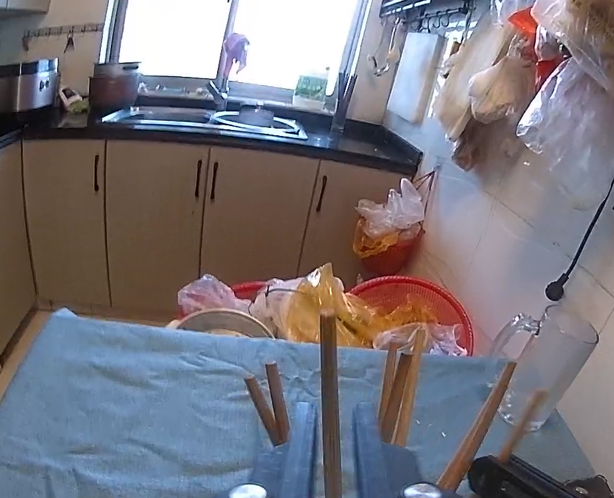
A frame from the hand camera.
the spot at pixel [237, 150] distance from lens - 130.1 cm
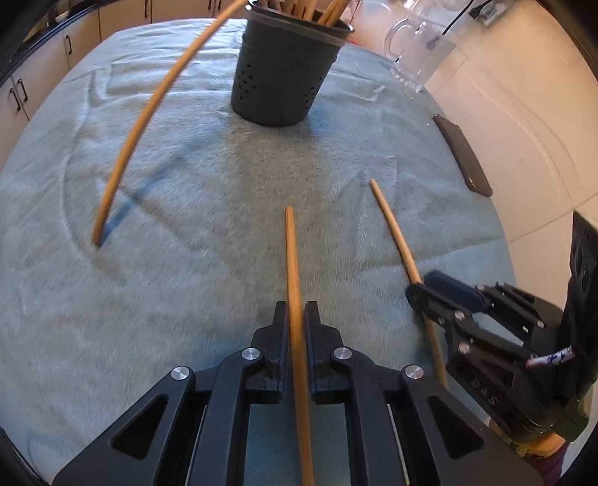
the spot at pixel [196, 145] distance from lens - 14.8 cm
